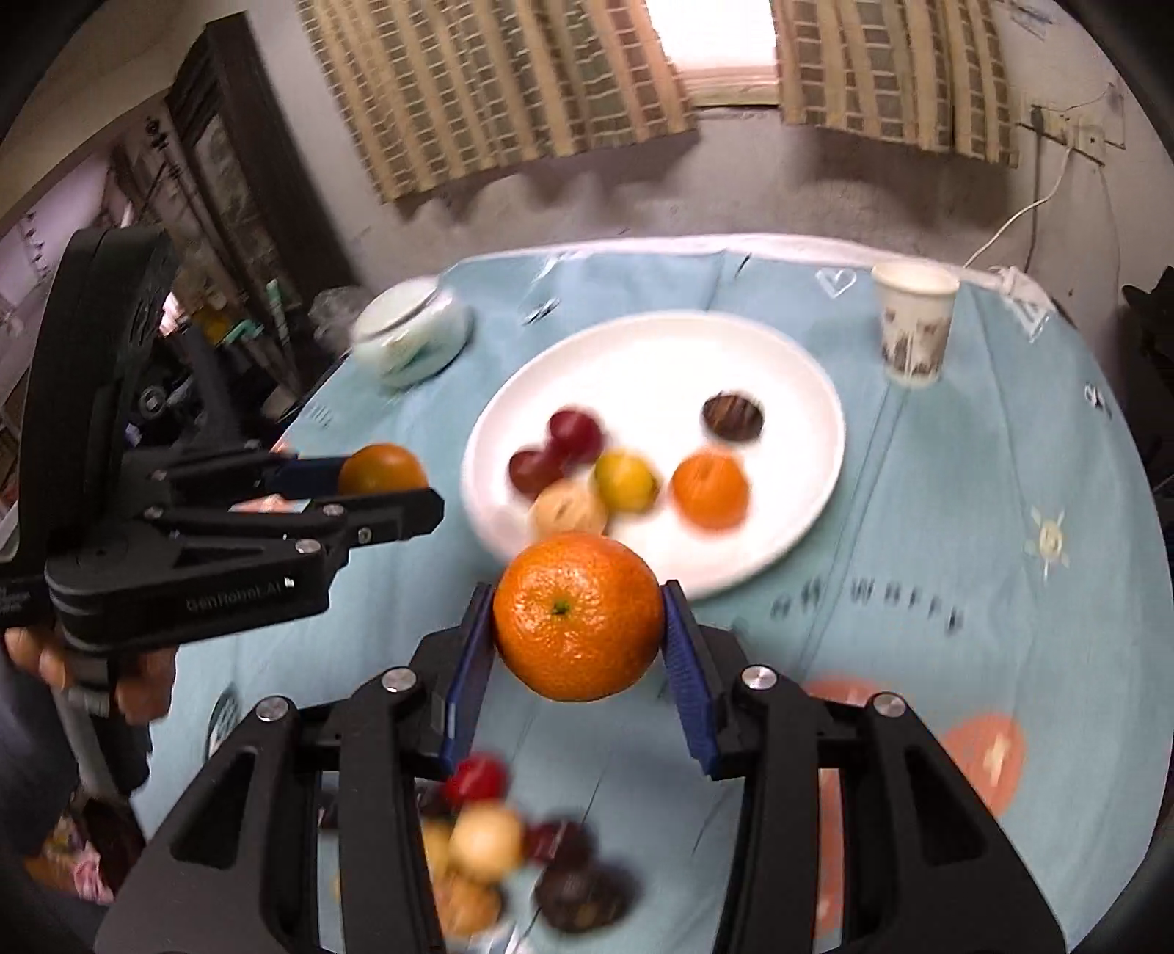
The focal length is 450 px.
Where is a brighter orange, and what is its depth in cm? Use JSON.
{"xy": [577, 601], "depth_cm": 9.7}
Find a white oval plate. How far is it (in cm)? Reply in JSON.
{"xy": [646, 372], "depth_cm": 35.3}
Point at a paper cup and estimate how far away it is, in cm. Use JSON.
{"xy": [915, 293], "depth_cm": 22.2}
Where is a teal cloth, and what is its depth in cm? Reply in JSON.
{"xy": [919, 588], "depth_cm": 19.0}
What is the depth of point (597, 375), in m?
0.364
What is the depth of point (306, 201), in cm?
111.1
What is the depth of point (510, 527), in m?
0.278
